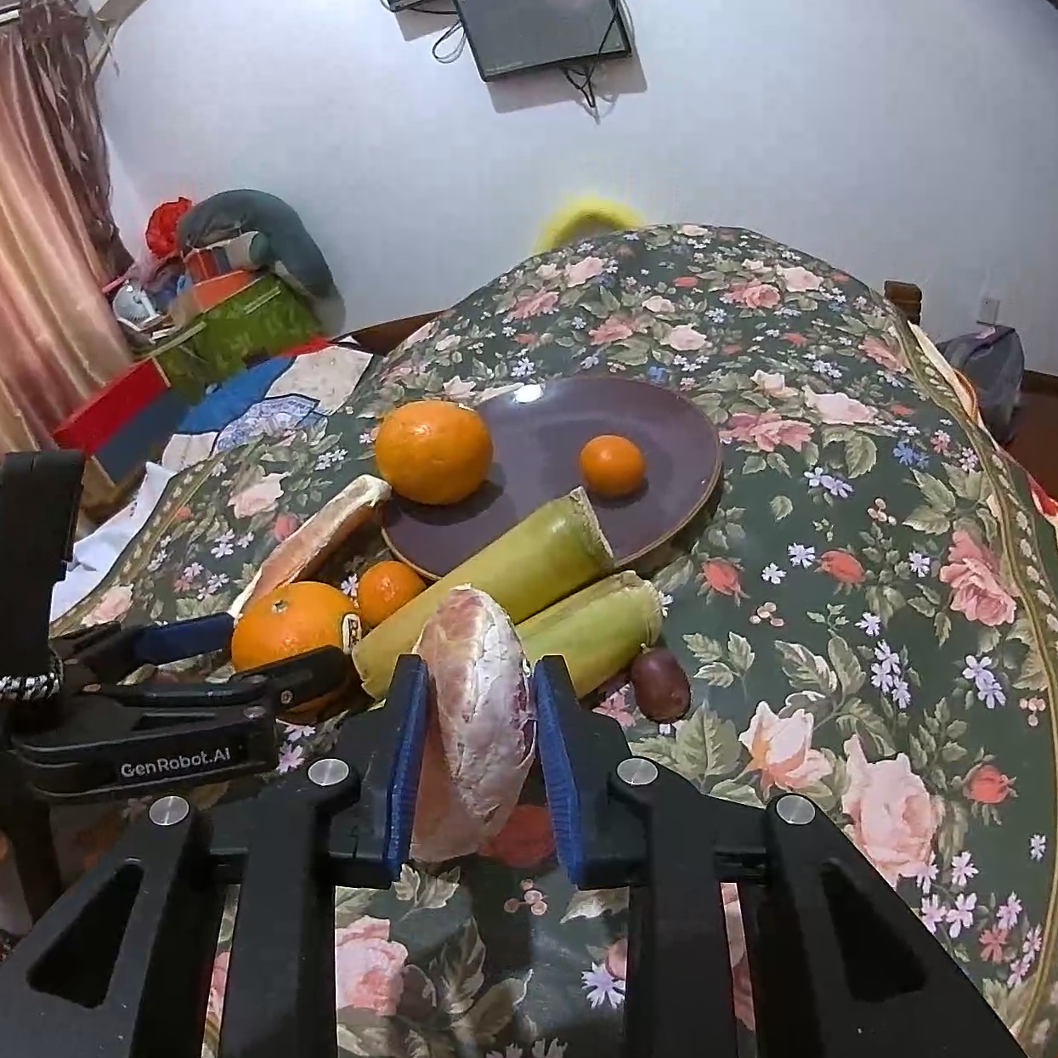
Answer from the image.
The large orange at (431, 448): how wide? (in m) 0.066 meters
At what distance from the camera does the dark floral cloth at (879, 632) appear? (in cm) 16.8 centimeters
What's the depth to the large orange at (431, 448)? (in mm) 274 millimeters
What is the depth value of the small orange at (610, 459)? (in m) 0.257 meters
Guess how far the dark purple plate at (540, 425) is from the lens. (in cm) 34.2 centimeters
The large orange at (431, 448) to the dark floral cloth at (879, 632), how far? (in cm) 23.5 centimeters
